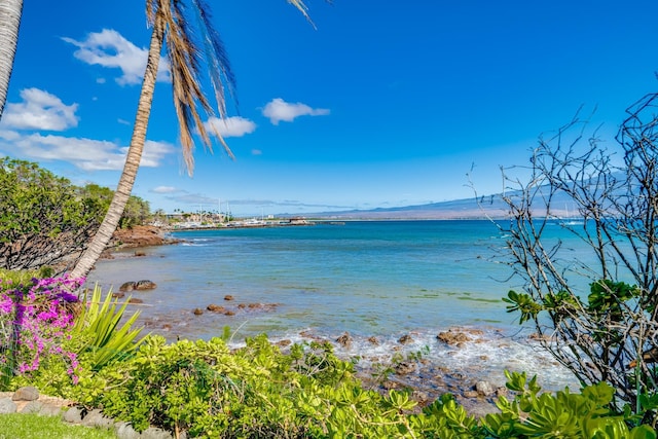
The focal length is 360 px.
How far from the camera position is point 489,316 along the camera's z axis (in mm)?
13898

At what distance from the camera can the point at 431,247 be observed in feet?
156

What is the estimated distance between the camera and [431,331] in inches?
472

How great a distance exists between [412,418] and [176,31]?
6613mm

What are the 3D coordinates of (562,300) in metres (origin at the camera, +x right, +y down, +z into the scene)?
(1.46, 0.51, 2.24)

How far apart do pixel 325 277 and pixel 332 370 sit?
19.6 m

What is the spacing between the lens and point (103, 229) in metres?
5.44

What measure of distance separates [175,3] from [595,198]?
696 cm

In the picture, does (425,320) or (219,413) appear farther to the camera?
(425,320)

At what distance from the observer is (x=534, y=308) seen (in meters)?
2.30

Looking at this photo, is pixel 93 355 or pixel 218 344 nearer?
pixel 218 344

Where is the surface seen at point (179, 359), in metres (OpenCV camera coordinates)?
(-1.39, 1.30, 3.33)

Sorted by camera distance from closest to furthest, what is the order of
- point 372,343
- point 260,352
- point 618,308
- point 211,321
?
point 618,308 → point 260,352 → point 372,343 → point 211,321

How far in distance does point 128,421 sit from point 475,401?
21.3 ft

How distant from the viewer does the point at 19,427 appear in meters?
3.44

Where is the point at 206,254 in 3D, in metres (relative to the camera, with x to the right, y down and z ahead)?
(-12.98, 3.69, 37.91)

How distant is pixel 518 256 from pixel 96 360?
506 centimetres

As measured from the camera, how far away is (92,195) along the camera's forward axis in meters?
9.55

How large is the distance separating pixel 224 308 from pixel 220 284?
6090mm

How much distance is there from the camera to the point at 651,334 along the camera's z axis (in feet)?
6.38

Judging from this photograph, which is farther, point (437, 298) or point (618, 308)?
point (437, 298)

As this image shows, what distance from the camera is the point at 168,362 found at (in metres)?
3.34

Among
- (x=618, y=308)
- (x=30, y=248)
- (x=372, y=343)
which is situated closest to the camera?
(x=618, y=308)
